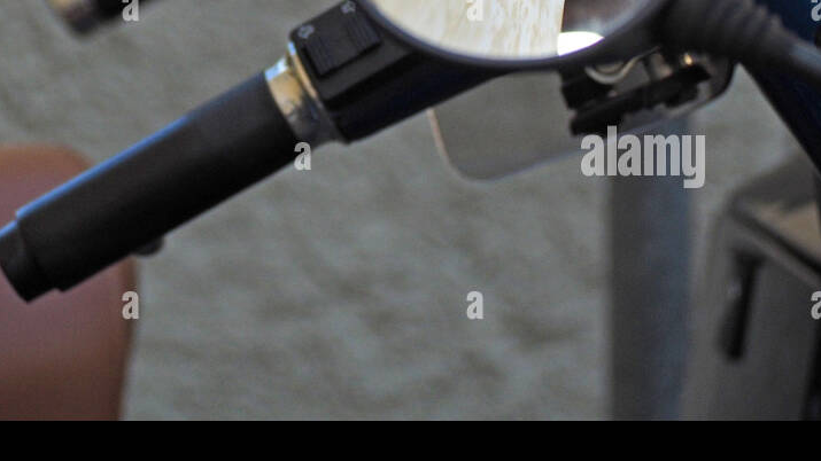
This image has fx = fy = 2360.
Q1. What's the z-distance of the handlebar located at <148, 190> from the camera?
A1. 26.5 inches from the camera.

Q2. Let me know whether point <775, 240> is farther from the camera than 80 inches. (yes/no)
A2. no

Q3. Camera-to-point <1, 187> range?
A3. Roughly 36.0 inches.

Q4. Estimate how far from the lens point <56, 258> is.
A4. 26.4 inches.

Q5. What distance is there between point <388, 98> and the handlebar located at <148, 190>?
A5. Best guess: 3.0 inches.

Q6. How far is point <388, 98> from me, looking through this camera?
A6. I'd estimate 25.9 inches.

